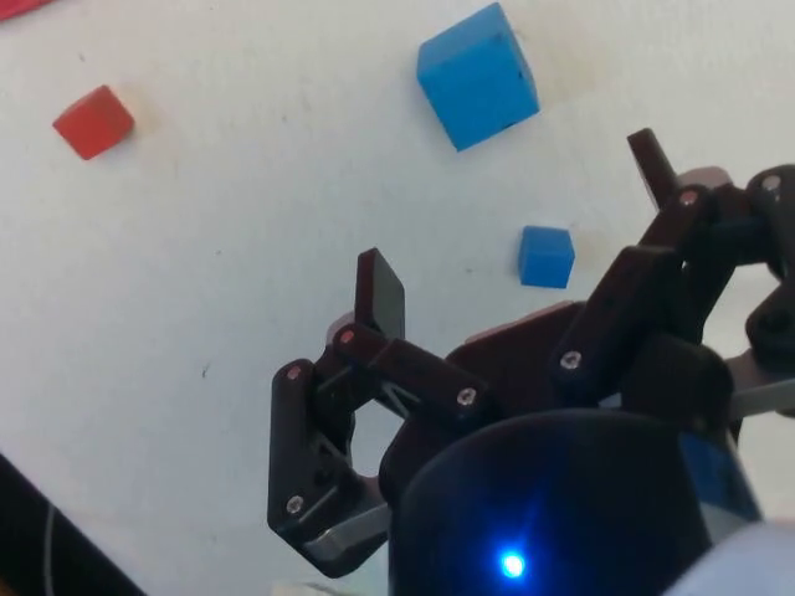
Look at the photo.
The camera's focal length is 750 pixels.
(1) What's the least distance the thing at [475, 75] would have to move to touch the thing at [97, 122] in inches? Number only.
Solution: 7.1
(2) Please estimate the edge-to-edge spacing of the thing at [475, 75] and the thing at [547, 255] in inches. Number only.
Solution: 3.5
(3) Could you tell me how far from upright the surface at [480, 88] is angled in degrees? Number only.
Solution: 89
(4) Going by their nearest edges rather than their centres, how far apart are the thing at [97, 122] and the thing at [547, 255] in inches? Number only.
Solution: 9.9
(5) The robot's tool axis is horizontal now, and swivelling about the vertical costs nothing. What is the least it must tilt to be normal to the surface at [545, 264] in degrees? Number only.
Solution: 89
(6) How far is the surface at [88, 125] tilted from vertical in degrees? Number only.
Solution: 83
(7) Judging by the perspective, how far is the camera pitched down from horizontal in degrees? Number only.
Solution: 54
